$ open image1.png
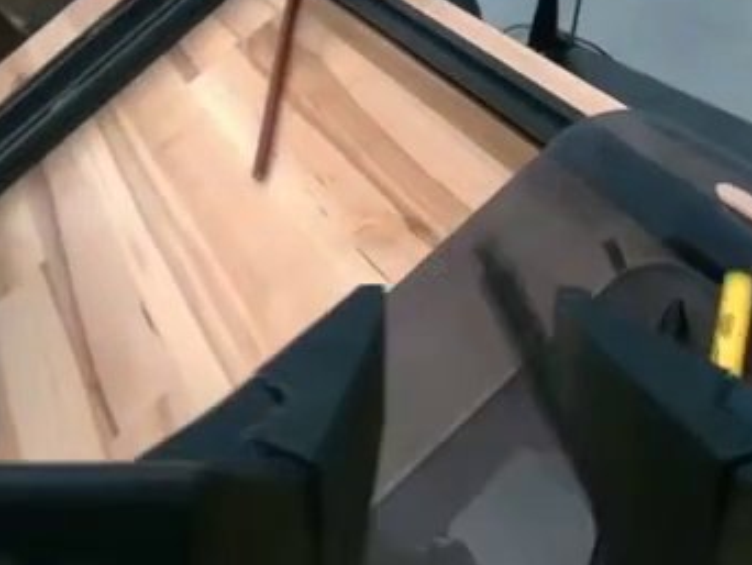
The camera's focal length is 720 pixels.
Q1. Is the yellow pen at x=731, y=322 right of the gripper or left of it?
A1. right

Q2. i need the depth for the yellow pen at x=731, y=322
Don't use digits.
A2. twenty-four centimetres

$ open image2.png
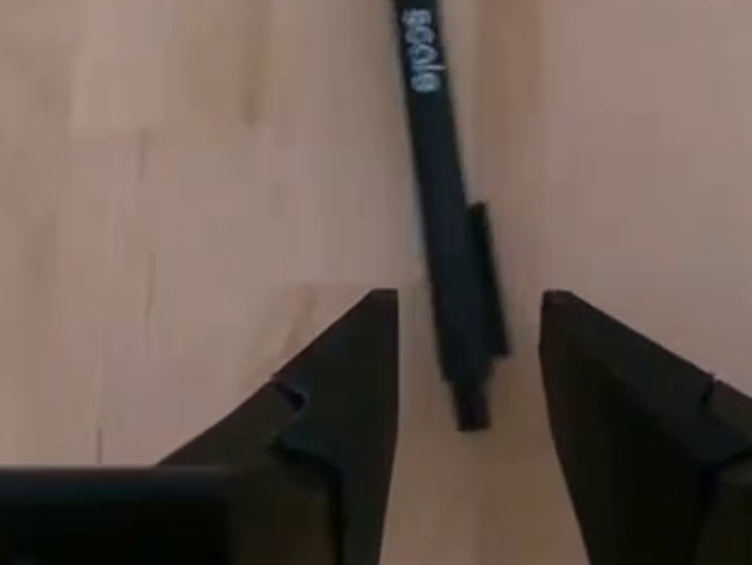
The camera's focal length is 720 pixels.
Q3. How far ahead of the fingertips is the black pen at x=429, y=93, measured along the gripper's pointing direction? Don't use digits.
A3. four centimetres

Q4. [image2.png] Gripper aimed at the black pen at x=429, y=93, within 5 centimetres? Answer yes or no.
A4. yes

